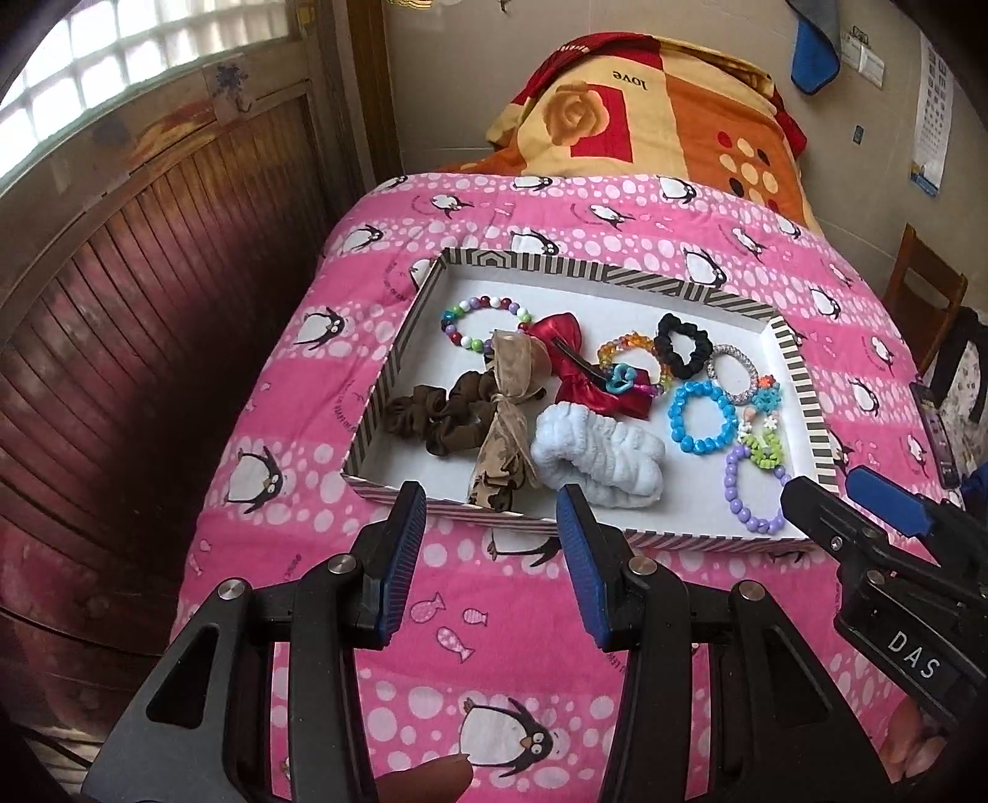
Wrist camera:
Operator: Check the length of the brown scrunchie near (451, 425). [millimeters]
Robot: 69
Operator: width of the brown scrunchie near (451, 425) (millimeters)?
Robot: 44
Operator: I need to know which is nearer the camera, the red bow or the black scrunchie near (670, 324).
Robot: red bow
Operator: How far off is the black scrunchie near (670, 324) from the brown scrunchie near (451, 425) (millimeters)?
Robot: 208
